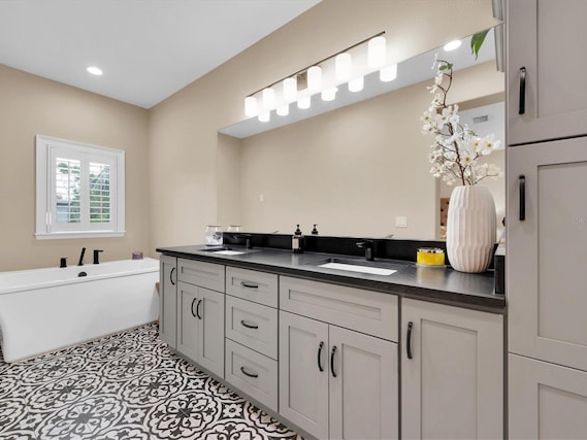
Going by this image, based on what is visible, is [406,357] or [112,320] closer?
[406,357]

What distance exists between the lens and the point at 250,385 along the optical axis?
5.68ft

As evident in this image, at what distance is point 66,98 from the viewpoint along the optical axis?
3.41 meters

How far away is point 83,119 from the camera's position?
3552 millimetres

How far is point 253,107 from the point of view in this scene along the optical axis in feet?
8.76

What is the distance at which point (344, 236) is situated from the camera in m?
2.07

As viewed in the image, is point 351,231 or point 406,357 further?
point 351,231

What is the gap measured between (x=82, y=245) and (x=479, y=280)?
13.6 ft

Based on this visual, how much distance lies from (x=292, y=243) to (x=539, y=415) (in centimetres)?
161

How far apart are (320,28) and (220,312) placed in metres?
2.24

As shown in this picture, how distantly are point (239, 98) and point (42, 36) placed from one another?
1829 millimetres

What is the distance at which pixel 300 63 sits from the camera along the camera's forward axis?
2365mm

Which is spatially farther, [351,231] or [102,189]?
[102,189]

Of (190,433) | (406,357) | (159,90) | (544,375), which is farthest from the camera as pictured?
(159,90)

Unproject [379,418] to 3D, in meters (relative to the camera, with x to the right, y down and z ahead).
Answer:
(0.36, 0.84, 1.23)

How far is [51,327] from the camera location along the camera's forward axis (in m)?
2.45

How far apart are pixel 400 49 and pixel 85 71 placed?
3.33 m

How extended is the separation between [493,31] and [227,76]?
7.63 feet

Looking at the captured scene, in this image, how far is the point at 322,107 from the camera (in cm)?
220

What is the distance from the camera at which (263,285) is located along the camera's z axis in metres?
1.66

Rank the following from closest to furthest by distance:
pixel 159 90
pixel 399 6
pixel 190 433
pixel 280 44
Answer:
pixel 190 433
pixel 399 6
pixel 280 44
pixel 159 90

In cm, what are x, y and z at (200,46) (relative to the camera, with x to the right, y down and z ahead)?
(-89, -166, 274)

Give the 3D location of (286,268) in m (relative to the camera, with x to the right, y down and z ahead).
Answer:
(-0.04, 0.26, 1.52)
